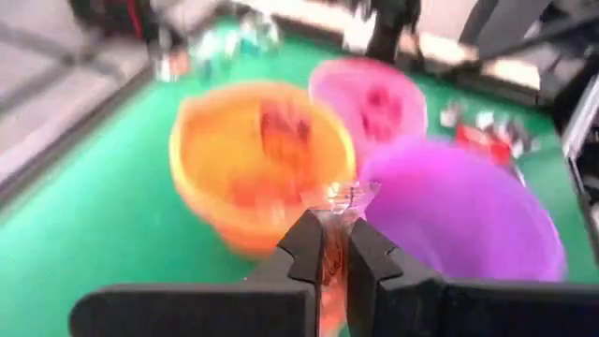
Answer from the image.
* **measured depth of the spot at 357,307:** 7.1 centimeters
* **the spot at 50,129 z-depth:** 42.2 centimeters
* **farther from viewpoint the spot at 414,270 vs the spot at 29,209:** the spot at 29,209
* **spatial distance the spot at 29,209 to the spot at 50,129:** 12.6 centimeters
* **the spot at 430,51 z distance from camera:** 67.4 centimeters
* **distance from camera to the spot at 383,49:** 61.0 centimeters
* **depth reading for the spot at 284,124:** 34.5 centimeters
